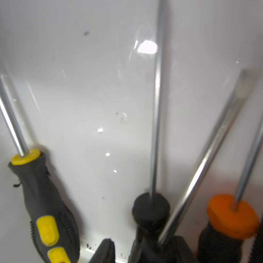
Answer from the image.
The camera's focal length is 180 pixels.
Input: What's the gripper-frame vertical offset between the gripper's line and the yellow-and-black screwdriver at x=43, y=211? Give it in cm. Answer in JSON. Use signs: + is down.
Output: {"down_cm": -1.0}
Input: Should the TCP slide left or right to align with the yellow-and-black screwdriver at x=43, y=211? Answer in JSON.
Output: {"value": "left"}
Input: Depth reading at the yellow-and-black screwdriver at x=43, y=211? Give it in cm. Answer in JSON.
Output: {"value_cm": 10.4}
